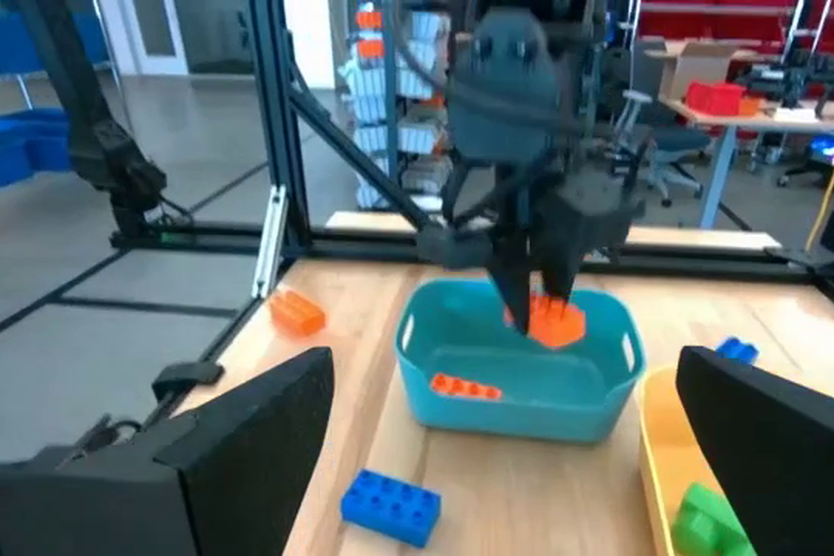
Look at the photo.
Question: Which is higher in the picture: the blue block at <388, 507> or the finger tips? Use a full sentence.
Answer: The finger tips are higher in the picture.

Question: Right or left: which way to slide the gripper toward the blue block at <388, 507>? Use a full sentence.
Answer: Measured against the claw, the blue block at <388, 507> lies left.

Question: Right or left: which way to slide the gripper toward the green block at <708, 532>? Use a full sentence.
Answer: Measured against the claw, the green block at <708, 532> lies right.

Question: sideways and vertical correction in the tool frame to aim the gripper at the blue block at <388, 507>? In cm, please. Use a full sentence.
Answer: The gripper should go 6 cm to the left and 20 cm down.

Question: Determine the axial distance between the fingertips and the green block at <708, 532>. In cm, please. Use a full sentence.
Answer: Ignoring sideways offset, the green block at <708, 532> is ahead of the fingertips along the gripper's axis by 14 cm.

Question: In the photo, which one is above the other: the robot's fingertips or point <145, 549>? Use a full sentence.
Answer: The robot's fingertips appear above point <145, 549> in the photo.

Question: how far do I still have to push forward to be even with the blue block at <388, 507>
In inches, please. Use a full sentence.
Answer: The axial distance from the jaws to the blue block at <388, 507> is 6 in.

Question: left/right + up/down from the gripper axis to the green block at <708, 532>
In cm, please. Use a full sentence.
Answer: The gripper should go 15 cm to the right and 20 cm down.

